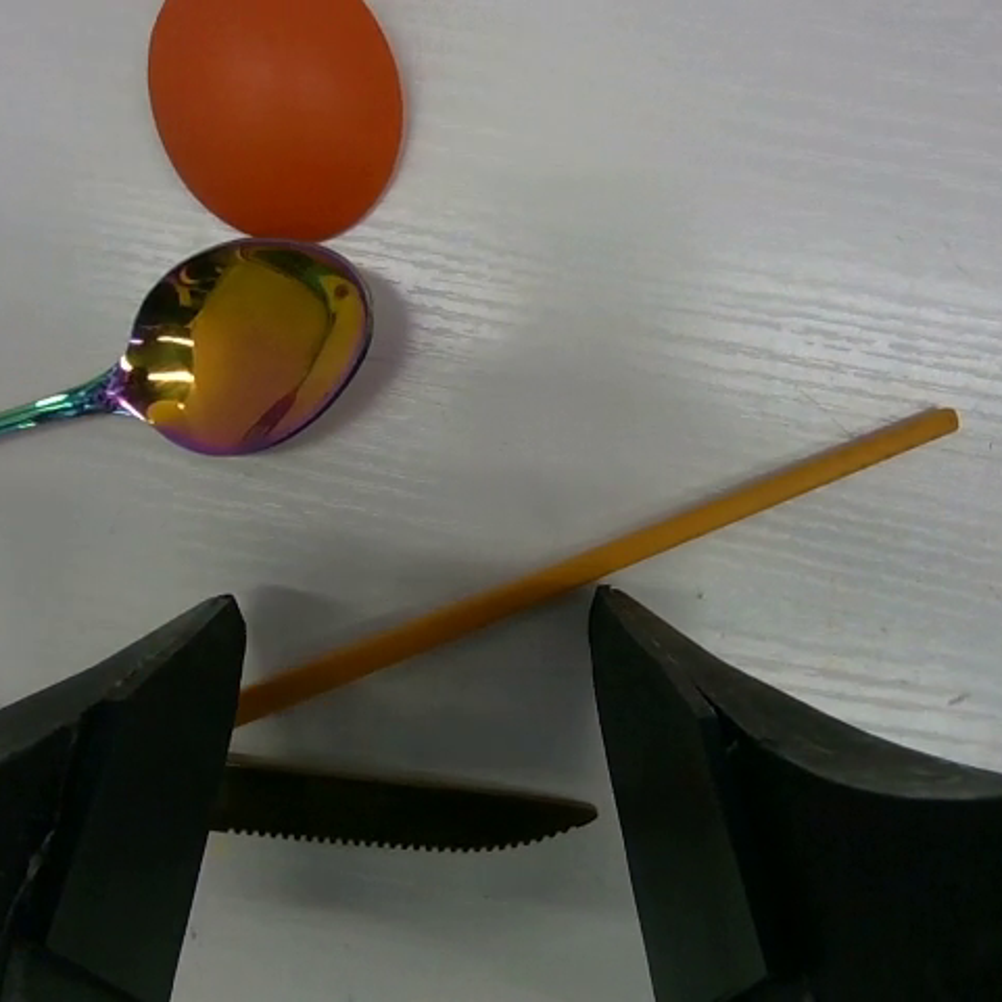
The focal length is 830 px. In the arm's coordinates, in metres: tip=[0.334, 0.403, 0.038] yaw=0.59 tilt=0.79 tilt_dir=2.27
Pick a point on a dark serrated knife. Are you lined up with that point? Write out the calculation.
Dark serrated knife: pixel (401, 802)
Spot straight below the gripper: (418, 610)
Error right in the picture ≈ -0.005 m
Error up in the picture ≈ -0.038 m
Picture right, in the arm's axes = (cos(yaw), sin(yaw)) = (cos(0.59), sin(0.59)) = (0.831, 0.556)
Picture up, in the arm's axes = (-sin(yaw), cos(yaw)) = (-0.556, 0.831)
Move = error right × picture right + error up × picture up = -0.005 × (0.831, 0.556) + (-0.038) × (-0.556, 0.831) = (0.017, -0.034) m
New position = tip + move = (0.334, 0.403) + (0.017, -0.034) = (0.351, 0.369) m
Distance to move = √(0.017² + (-0.034)²) = 0.038 m
Lined up (within 0.02 m)? 0.038 ≥ 0.02, so no
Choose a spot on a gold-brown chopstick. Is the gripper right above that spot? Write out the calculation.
Gold-brown chopstick: pixel (608, 552)
Spot straight below the gripper: (418, 610)
Error right in the picture ≈ 0.034 m
Error up in the picture ≈ 0.011 m
Picture right, in the arm's axes = (cos(yaw), sin(yaw)) = (cos(0.59), sin(0.59)) = (0.831, 0.556)
Picture up, in the arm's axes = (-sin(yaw), cos(yaw)) = (-0.556, 0.831)
Move = error right × picture right + error up × picture up = 0.034 × (0.831, 0.556) + 0.011 × (-0.556, 0.831) = (0.022, 0.028) m
New position = tip + move = (0.334, 0.403) + (0.022, 0.028) = (0.356, 0.431) m
Distance to move = √(0.022² + 0.028²) = 0.036 m
Lined up (within 0.02 m)? 0.036 ≥ 0.02, so no
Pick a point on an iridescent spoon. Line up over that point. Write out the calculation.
Iridescent spoon: pixel (243, 345)
Spot straight below the gripper: (418, 610)
Error right in the picture ≈ -0.023 m
Error up in the picture ≈ 0.047 m
Picture right, in the arm's axes = (cos(yaw), sin(yaw)) = (cos(0.59), sin(0.59)) = (0.831, 0.556)
Picture up, in the arm's axes = (-sin(yaw), cos(yaw)) = (-0.556, 0.831)
Move = error right × picture right + error up × picture up = -0.023 × (0.831, 0.556) + 0.047 × (-0.556, 0.831) = (-0.045, 0.026) m
New position = tip + move = (0.334, 0.403) + (-0.045, 0.026) = (0.289, 0.429) m
Distance to move = √((-0.045)² + 0.026²) = 0.052 m
Lined up to begin with (within 0.02 m)? 0.052 ≥ 0.02, so no
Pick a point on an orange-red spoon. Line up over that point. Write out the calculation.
Orange-red spoon: pixel (276, 107)
Spot straight below the gripper: (418, 610)
Error right in the picture ≈ -0.017 m
Error up in the picture ≈ 0.084 m
Picture right, in the arm's axes = (cos(yaw), sin(yaw)) = (cos(0.59), sin(0.59)) = (0.831, 0.556)
Picture up, in the arm's axes = (-sin(yaw), cos(yaw)) = (-0.556, 0.831)
Move = error right × picture right + error up × picture up = -0.017 × (0.831, 0.556) + 0.084 × (-0.556, 0.831) = (-0.061, 0.060) m
New position = tip + move = (0.334, 0.403) + (-0.061, 0.060) = (0.273, 0.463) m
Distance to move = √((-0.061)² + 0.060²) = 0.086 m
Lined up to begin with (within 0.02 m)? 0.086 ≥ 0.02, so no
